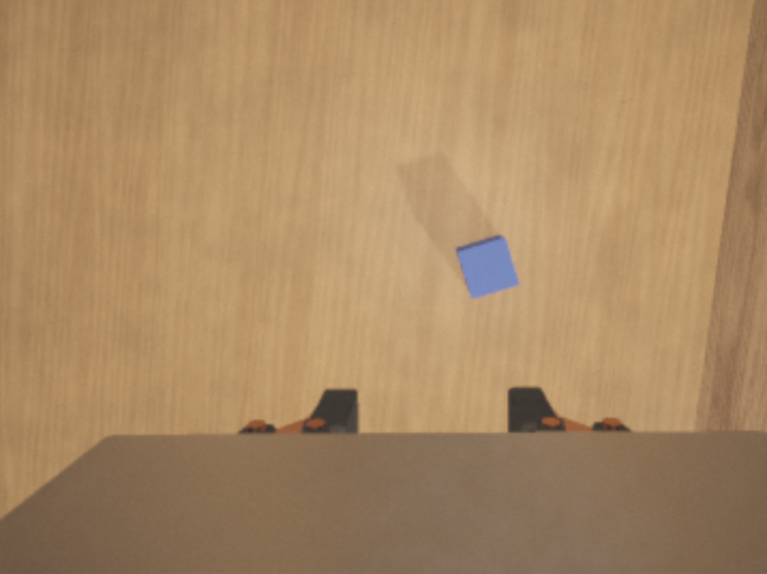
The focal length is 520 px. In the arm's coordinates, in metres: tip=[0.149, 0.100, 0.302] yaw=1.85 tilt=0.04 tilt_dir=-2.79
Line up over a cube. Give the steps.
Cube: pixel (487, 266)
Spot straight below the gripper: (432, 287)
Gap right in the picture: about 0.039 m
Gap up in the picture: about 0.019 m
Picture right, in the arm's axes = (cos(yaw), sin(yaw)) = (cos(1.85), sin(1.85)) = (-0.276, 0.961)
Picture up, in the arm's axes = (-sin(yaw), cos(yaw)) = (-0.961, -0.276)
Move = gap right * picture right + gap up * picture up = 0.039 * (-0.276, 0.961) + 0.019 * (-0.961, -0.276) = (-0.029, 0.032) m
Goal = tip + move = (0.149, 0.100) + (-0.029, 0.032) = (0.120, 0.132) m
Length of the move = sqrt((-0.029)^2 + 0.032^2) = 0.043 m
Lined up before moving (within 0.02 m)? 0.043 >= 0.02, so no
